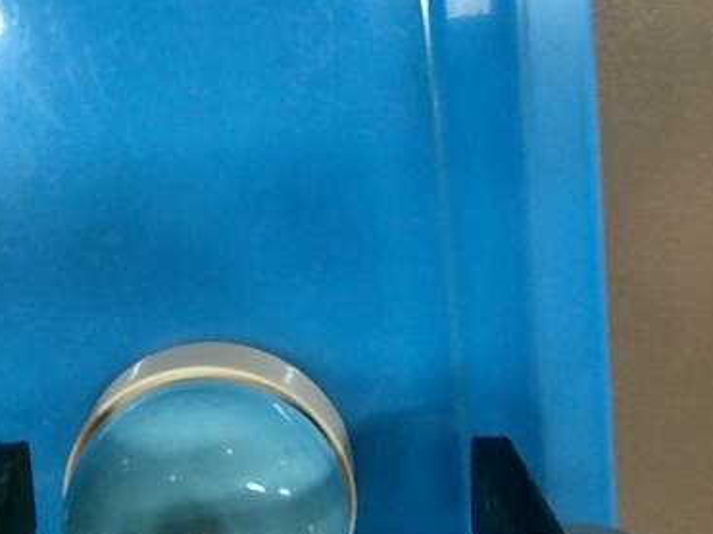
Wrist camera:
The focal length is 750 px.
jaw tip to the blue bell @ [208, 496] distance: 1.1 in
